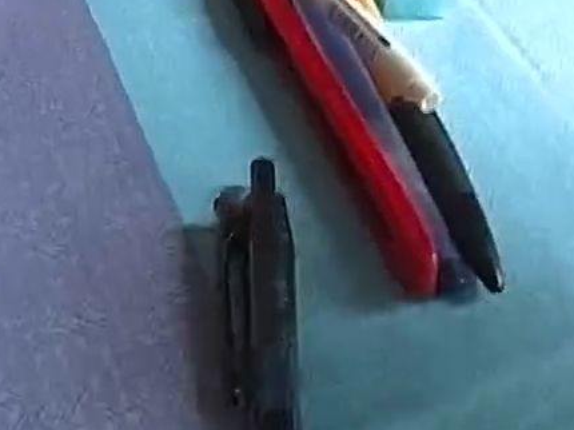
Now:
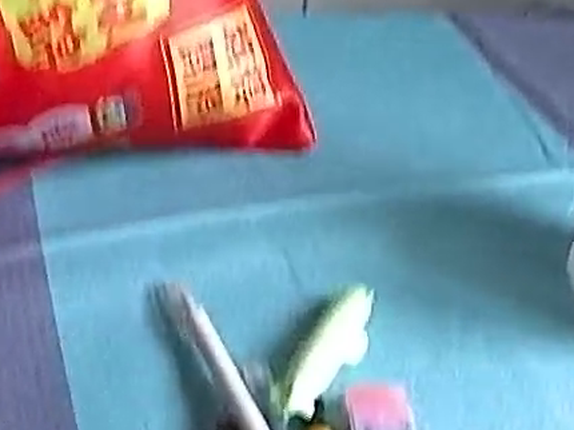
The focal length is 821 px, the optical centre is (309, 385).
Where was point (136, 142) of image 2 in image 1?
out of view
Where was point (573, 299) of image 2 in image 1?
out of view
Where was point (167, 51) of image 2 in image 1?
out of view
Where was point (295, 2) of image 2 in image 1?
out of view
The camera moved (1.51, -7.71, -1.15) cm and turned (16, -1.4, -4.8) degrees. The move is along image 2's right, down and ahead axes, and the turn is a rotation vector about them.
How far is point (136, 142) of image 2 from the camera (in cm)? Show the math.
Match in image 1: out of view, so can't triangulate
Estimated depth ≈ 32.0 cm
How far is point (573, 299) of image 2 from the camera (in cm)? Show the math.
Match in image 1: out of view, so can't triangulate
Estimated depth ≈ 30.6 cm
